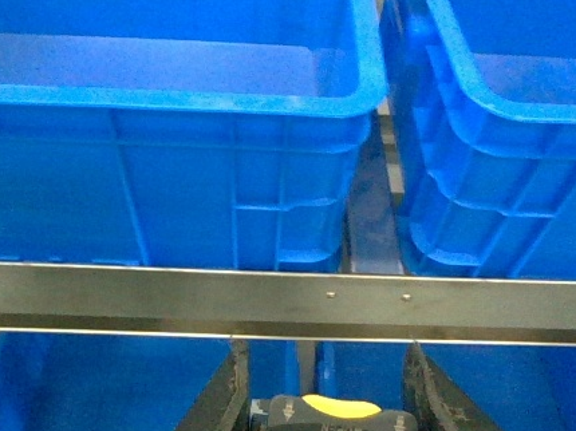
In terms of distance to the camera, which is greater: the point at <326, 271> or the point at <55, 59>?
Answer:
For the point at <326, 271> versus the point at <55, 59>, the deeper object is the point at <55, 59>.
Which of the point at <425, 396> and the point at <276, 166> is the camera farther from?
Answer:
Measured from the camera, the farther of the point at <425, 396> and the point at <276, 166> is the point at <276, 166>.
Going by depth from the camera, is the point at <512, 23> the nearer one relative to the point at <267, 98>? Reply YES or NO.
Answer:
NO.
